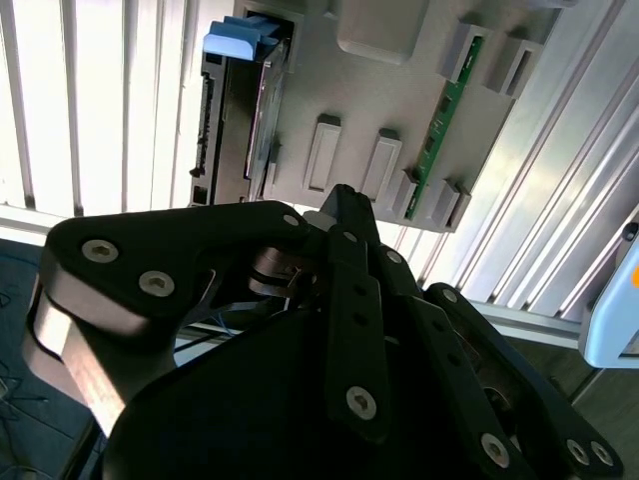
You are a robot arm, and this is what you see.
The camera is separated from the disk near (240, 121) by 14.9 centimetres.
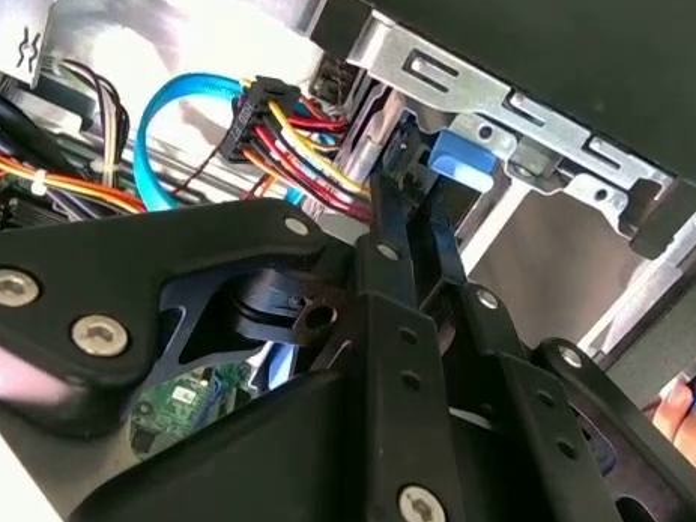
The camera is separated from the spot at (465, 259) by 16.7 centimetres.
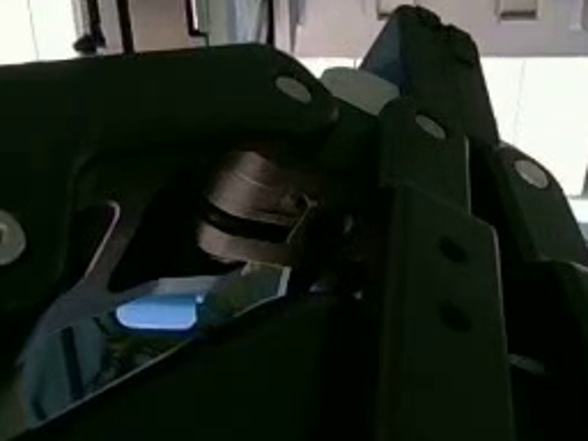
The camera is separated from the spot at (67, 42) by 33.9 centimetres.
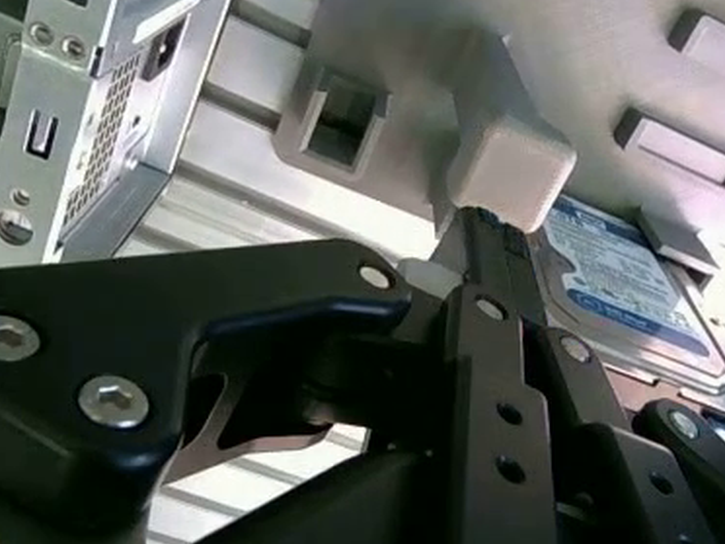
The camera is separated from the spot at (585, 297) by 25.8 centimetres.
